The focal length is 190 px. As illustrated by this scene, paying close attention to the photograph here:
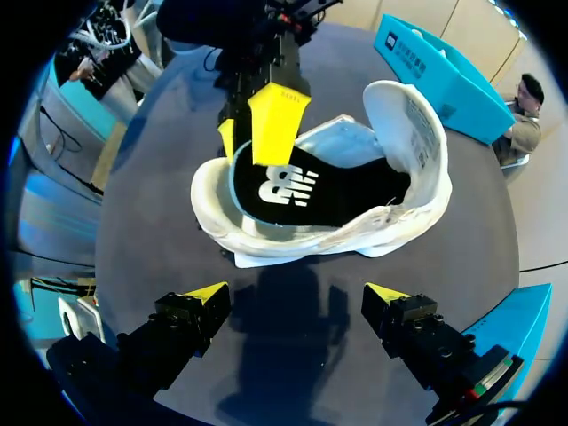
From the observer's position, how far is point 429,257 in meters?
0.21

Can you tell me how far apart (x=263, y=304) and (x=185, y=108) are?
0.35 meters

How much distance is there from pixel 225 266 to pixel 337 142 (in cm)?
17.4

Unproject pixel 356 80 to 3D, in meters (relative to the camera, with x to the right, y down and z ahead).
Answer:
(0.122, -0.283, 0.293)

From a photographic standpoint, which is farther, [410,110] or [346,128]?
[346,128]

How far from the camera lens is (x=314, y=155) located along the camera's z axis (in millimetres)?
150

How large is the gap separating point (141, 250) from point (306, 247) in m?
0.24

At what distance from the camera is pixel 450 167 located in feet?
0.82

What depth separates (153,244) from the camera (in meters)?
0.20

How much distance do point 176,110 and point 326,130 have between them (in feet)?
1.05

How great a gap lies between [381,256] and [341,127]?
15.8 cm

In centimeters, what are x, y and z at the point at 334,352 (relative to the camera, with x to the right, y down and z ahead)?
(4.4, 16.0, 17.7)

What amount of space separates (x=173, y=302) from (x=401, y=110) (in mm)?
152

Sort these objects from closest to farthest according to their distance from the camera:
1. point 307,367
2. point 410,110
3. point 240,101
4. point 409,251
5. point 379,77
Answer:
point 410,110 → point 240,101 → point 307,367 → point 409,251 → point 379,77

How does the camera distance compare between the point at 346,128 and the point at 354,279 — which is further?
the point at 354,279

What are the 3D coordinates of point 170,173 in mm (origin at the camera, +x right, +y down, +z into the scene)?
(-188, -67, 227)

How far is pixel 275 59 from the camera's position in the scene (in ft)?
0.25

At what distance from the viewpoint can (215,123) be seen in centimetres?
25.0

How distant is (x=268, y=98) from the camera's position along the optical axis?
0.07 meters

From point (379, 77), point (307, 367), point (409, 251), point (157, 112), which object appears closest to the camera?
point (307, 367)

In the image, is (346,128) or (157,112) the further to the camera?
(157,112)

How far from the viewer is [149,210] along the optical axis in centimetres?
21.2

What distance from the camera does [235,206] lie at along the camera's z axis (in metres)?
0.12
